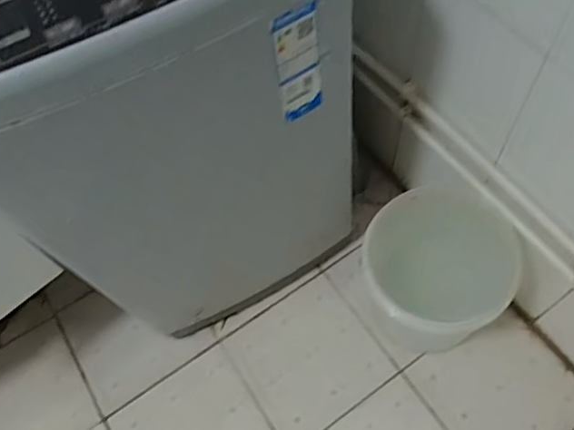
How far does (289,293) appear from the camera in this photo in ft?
4.07

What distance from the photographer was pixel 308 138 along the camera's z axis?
1.14 metres

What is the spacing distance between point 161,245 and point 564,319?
88.6 cm

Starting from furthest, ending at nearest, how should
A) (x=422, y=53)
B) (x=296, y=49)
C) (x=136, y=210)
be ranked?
1. (x=136, y=210)
2. (x=422, y=53)
3. (x=296, y=49)

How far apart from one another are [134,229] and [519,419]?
2.941ft

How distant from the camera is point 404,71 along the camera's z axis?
1042 millimetres

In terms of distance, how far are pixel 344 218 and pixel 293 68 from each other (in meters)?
0.59

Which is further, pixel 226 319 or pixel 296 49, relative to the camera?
pixel 226 319

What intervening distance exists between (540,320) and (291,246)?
22.79 inches

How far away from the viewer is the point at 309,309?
1.20 metres

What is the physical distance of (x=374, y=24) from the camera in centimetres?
100.9

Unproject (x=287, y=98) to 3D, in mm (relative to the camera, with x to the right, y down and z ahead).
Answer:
(1, -156, 698)

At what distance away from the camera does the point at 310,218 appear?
1.22m

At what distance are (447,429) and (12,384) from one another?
0.98 m

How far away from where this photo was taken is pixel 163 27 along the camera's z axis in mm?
537

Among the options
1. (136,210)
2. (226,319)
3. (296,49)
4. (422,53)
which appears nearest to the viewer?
(296,49)

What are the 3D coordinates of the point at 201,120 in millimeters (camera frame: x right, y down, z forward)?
(-170, -188, 1042)

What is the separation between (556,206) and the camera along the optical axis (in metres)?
0.86

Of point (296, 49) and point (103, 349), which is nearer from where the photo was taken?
point (296, 49)

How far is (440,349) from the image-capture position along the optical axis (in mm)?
1132

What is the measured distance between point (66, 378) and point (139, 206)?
44.8cm

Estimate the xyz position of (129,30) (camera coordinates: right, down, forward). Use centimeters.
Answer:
(-15.7, -18.4, 52.7)
